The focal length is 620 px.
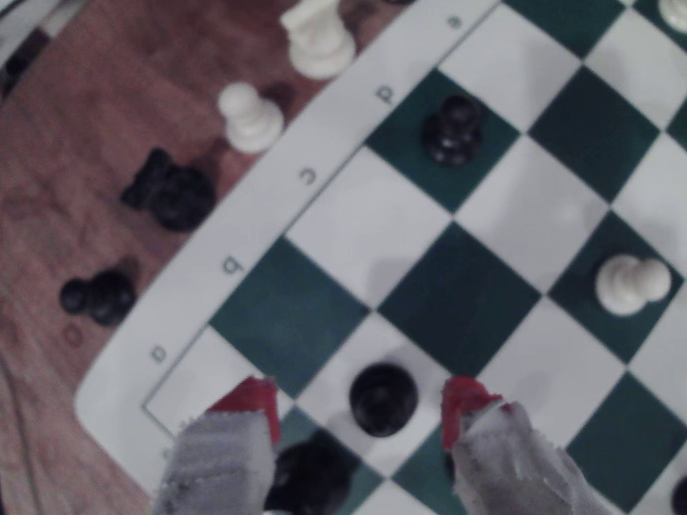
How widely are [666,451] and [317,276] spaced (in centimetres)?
12.9

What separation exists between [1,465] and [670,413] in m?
0.244

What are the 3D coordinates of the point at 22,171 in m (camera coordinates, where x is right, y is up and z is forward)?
(-0.124, 0.033, 0.202)

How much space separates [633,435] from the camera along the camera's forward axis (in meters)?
0.173

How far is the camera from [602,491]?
0.561 ft

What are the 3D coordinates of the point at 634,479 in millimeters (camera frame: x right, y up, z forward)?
(94, -73, 171)

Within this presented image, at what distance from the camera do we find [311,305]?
18.6 cm

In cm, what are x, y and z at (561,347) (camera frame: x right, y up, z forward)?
(6.6, -2.8, 17.8)

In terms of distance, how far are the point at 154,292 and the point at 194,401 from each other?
0.037 meters

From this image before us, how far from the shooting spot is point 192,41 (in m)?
0.203

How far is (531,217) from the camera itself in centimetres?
18.4

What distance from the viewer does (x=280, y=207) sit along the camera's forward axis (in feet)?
0.626

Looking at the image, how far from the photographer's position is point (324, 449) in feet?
0.588

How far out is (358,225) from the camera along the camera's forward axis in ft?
0.617

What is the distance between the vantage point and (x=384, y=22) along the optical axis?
19.9cm

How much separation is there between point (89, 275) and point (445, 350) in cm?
12.0

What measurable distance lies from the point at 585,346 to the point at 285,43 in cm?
14.1

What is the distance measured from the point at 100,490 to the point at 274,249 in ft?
0.348
